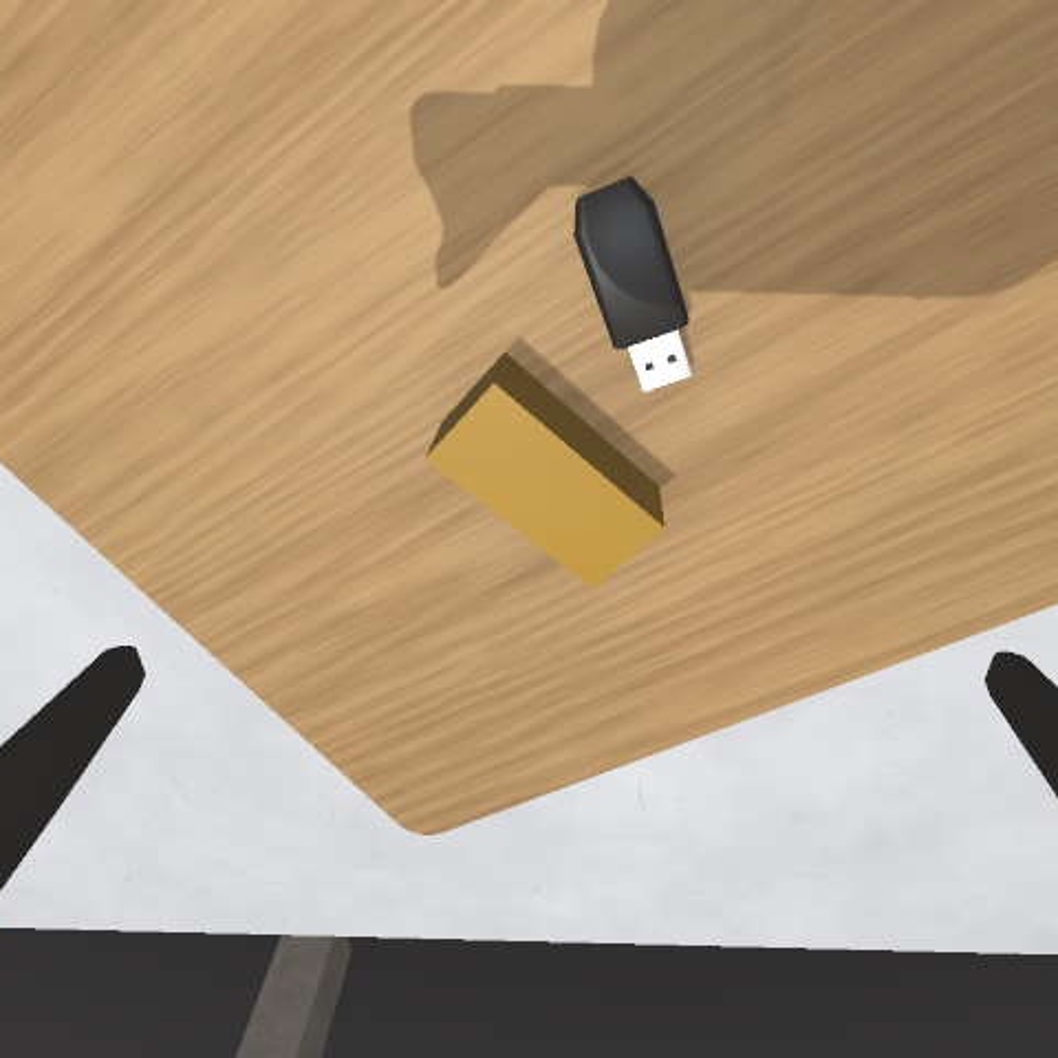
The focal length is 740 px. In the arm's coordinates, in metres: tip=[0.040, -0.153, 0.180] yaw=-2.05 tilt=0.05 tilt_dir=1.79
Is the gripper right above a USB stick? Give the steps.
USB stick: pixel (633, 281)
Where the gripper would land: (583, 362)
Gap right in the image ≈ 0.011 m
Gap up in the image ≈ 0.020 m
Image right, in the arm's axes = (cos(yaw), sin(yaw)) = (cos(-2.05), sin(-2.05)) = (-0.461, -0.887)
Image up, in the arm's axes = (-sin(yaw), cos(yaw)) = (0.887, -0.461)
Move = gap right * image right + gap up * image up = 0.011 * (-0.461, -0.887) + 0.020 * (0.887, -0.461) = (0.013, -0.019) m
Target = tip + move = (0.040, -0.153) + (0.013, -0.019) = (0.053, -0.172) m
Length of the move = sqrt(0.013^2 + (-0.019)^2) = 0.023 m
Lined up (within 0.02 m)? 0.023 >= 0.02, so no
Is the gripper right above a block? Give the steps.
Block: pixel (547, 472)
Where the gripper would land: (583, 362)
Gap right in the image ≈ -0.007 m
Gap up in the image ≈ -0.019 m
Image right, in the arm's axes = (cos(yaw), sin(yaw)) = (cos(-2.05), sin(-2.05)) = (-0.461, -0.887)
Image up, in the arm's axes = (-sin(yaw), cos(yaw)) = (0.887, -0.461)
Move = gap right * image right + gap up * image up = -0.007 * (-0.461, -0.887) + (-0.019) * (0.887, -0.461) = (-0.014, 0.015) m
Target = tip + move = (0.040, -0.153) + (-0.014, 0.015) = (0.026, -0.138) m
Length of the move = sqrt((-0.014)^2 + 0.015^2) = 0.021 m
Lined up (within 0.02 m)? 0.021 >= 0.02, so no
